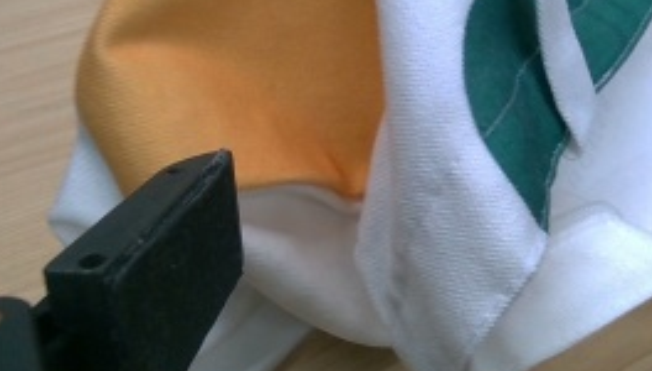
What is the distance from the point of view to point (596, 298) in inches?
5.64

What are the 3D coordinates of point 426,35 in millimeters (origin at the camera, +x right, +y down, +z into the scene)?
(21, -32, 111)

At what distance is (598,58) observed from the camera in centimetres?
16.2

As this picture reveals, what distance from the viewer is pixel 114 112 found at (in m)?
0.135

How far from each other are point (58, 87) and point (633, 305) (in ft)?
1.074

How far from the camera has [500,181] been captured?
10.4cm

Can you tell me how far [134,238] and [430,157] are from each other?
0.059 meters

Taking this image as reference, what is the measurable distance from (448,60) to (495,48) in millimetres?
18

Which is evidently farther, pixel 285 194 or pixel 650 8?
pixel 650 8

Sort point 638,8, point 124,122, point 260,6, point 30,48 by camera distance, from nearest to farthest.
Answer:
point 124,122, point 260,6, point 638,8, point 30,48

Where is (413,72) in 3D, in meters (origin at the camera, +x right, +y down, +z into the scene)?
(0.019, -0.024, 0.110)

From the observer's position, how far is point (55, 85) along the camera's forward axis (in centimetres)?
34.2

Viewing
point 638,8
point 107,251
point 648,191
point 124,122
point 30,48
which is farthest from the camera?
point 30,48

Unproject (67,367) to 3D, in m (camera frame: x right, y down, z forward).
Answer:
(-0.030, 0.021, 0.069)

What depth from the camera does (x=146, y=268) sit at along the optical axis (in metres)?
0.073

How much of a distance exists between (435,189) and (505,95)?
0.092ft

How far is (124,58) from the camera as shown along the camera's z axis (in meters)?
0.136

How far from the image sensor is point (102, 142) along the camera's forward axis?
0.461 ft

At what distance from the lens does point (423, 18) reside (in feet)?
0.366

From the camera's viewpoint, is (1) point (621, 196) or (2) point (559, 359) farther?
(1) point (621, 196)

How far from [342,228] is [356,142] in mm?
29

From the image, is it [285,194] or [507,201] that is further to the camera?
[285,194]

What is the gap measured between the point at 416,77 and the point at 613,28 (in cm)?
11.0
